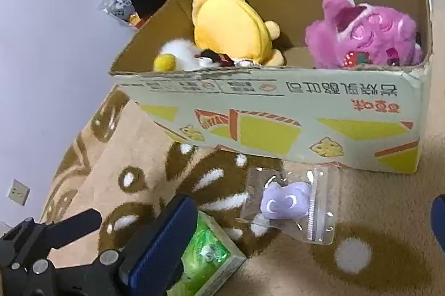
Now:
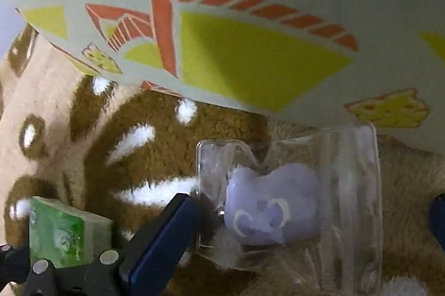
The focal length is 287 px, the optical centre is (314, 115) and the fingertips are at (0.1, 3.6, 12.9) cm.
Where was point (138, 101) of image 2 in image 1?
[212, 156]
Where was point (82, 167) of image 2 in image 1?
[174, 194]
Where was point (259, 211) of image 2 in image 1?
[281, 200]
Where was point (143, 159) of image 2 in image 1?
[217, 186]
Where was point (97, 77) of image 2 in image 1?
[184, 143]
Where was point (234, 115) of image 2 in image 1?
[265, 160]
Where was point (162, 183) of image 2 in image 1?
[228, 197]
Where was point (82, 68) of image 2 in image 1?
[175, 138]
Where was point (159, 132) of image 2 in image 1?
[226, 171]
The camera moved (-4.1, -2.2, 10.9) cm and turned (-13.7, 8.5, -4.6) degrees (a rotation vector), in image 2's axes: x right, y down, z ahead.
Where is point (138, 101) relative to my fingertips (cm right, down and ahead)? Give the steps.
Match in image 1: (212, 156)
Lens distortion: too large to triangulate
Estimated depth ≈ 12.7 cm
Right of the camera ≈ -9.0 cm
Down from the camera ≈ -0.7 cm
From the fingertips = (right, down, depth) − fingertips = (-9.0, -0.7, 12.7) − (0.1, 3.6, 12.9) = (-9.1, -4.3, -0.2) cm
Would the fingertips close on that exact spot? no
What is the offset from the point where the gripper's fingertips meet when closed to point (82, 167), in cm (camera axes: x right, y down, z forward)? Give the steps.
Match in image 1: (174, 194)
Lens distortion: large, but it has little effect on this depth
Corrected for the turn = (174, 194) rotated by (13.7, -8.5, 4.6) degrees = (119, 113)
Parallax in y = 113 − 167 = -54 px
Pixels from centre = 113 − 115 = -2 px
Depth = (focal length × move down − pixels from centre × move ahead) / parallax = (287 × (-2.2) − (-2) × 10.9) / (-54) = (-631.4 − (-21.8)) / (-54) = -609.6 / (-54) = 11.3 cm
Right of the camera ≈ -12.3 cm
Down from the camera ≈ 2.8 cm
From the fingertips = (right, down, depth) − fingertips = (-12.3, 2.8, 11.3) − (0.1, 3.6, 12.9) = (-12.4, -0.8, -1.6) cm
Would the fingertips close on that exact spot? no
